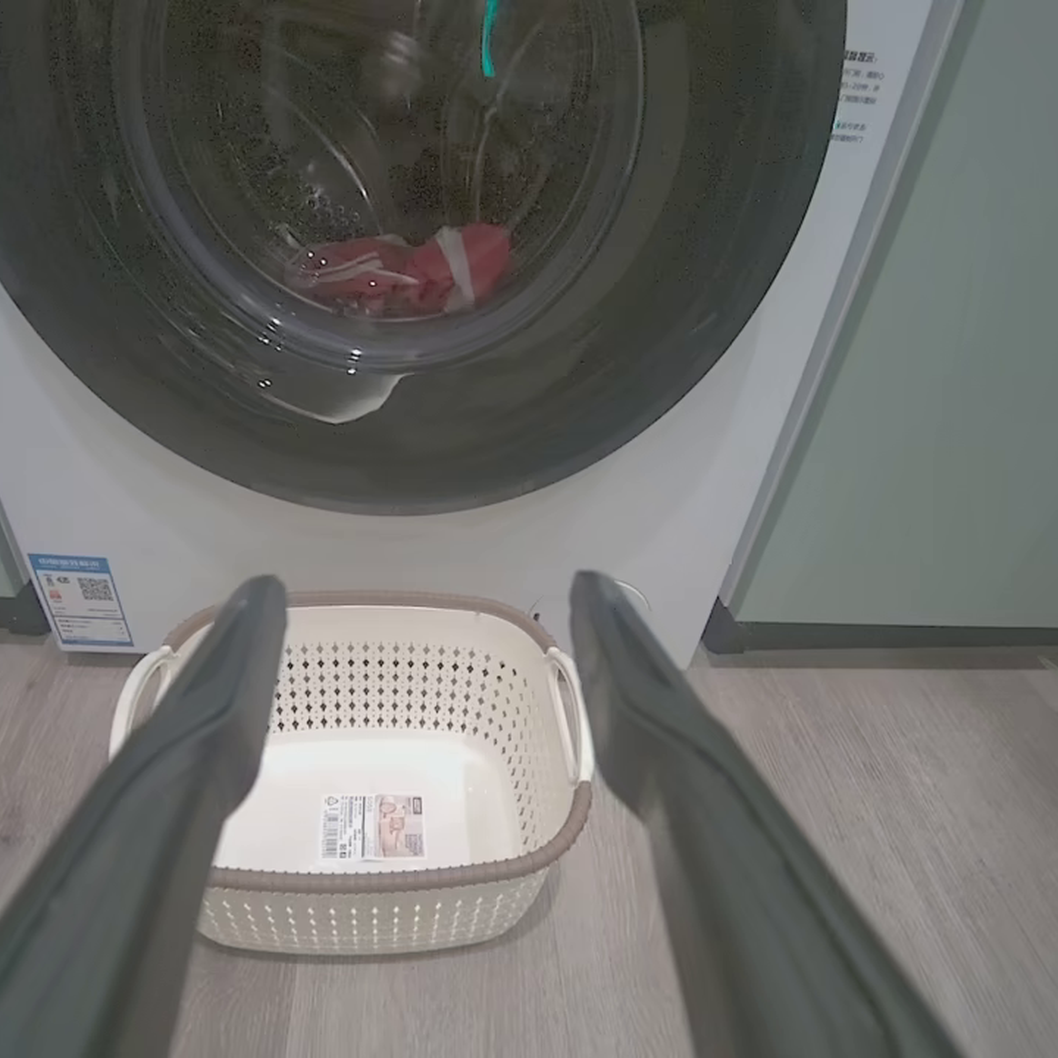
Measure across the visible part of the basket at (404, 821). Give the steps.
Physical size ≈ 27.5 cm
Edges: (370, 953), (462, 598)
Size in pixels = √((462 − 370)² + (953 − 598)²) = 367 px
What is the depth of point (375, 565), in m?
0.641
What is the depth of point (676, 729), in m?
0.075
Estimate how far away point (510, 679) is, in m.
0.622
